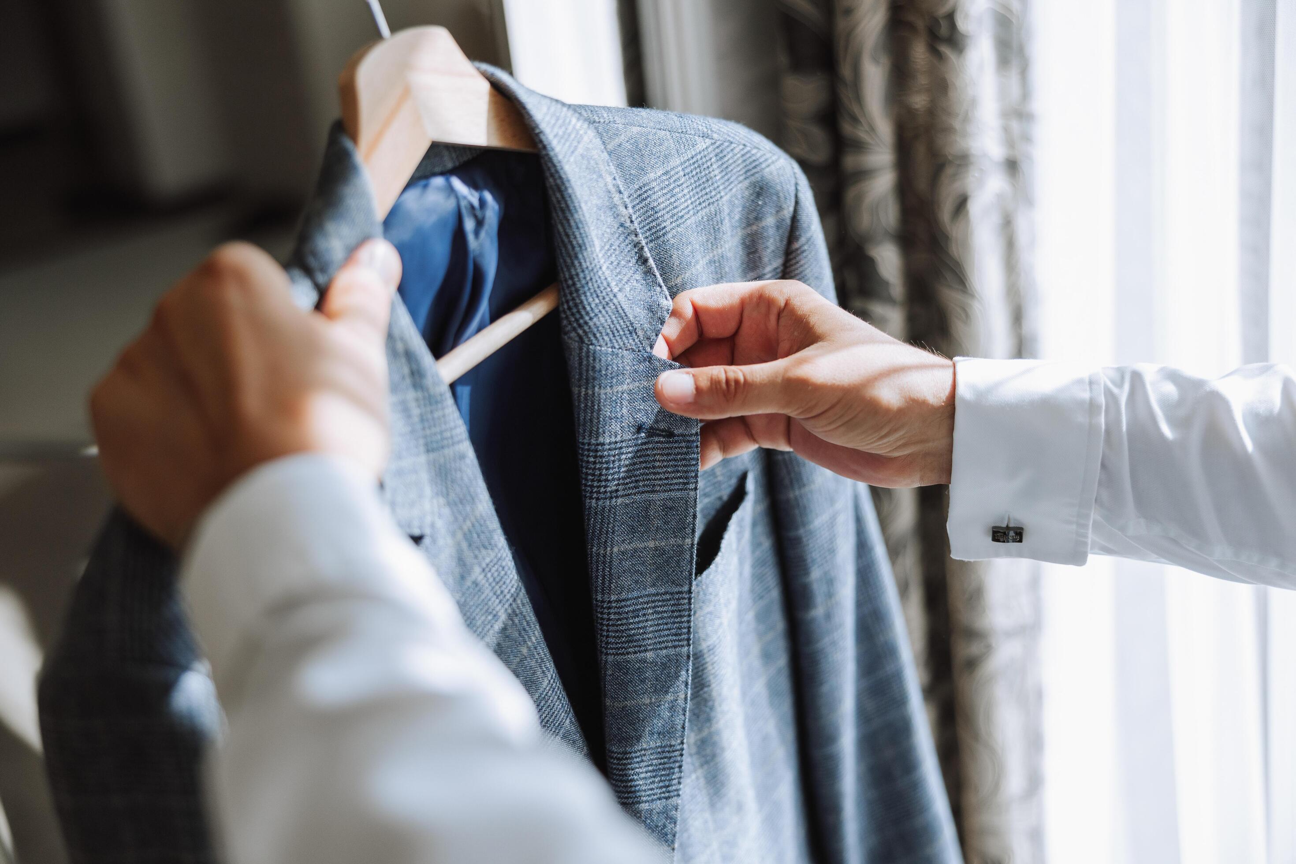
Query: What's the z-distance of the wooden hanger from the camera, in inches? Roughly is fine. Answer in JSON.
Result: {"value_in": 27}
